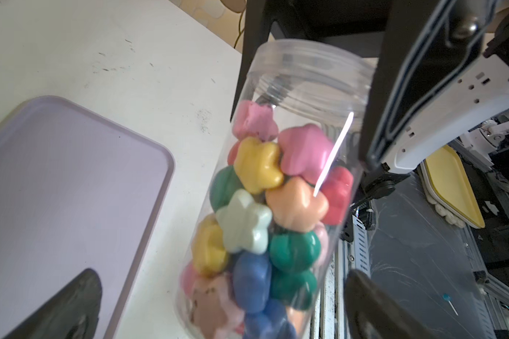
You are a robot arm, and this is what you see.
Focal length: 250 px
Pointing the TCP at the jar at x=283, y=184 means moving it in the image up.
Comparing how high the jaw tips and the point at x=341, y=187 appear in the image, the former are lower.
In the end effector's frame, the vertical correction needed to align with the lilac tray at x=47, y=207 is 10.9cm down.
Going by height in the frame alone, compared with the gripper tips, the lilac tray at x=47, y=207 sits higher.
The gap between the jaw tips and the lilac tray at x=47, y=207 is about 29.1cm.
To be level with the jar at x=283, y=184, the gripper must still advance 2.6cm.
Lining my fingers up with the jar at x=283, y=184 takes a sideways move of 2.6cm to the right.
